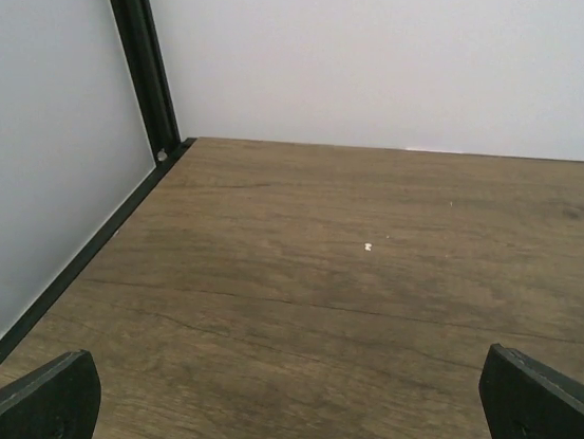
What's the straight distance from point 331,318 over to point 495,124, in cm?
30.0 cm.

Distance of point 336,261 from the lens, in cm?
32.0 cm.

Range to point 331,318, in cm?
27.6 cm.

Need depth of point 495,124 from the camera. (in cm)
43.8 cm.

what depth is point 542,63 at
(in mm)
393 mm.

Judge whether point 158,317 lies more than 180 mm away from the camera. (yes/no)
Yes.

